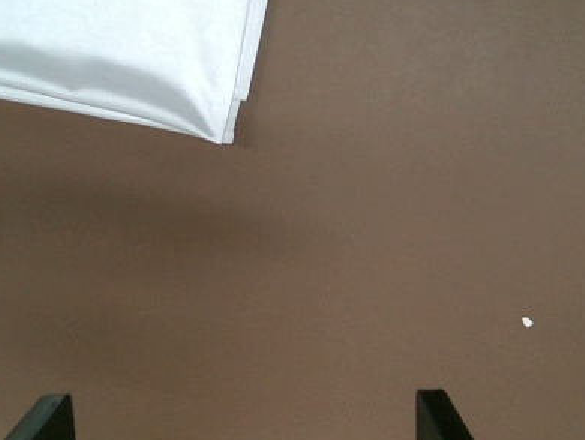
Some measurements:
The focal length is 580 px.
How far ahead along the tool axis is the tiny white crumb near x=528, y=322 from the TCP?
Roughly 34.3 cm.
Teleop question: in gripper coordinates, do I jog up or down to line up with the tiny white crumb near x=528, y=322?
Down.
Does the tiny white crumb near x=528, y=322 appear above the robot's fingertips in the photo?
Yes.
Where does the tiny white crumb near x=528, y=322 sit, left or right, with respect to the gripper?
Right.
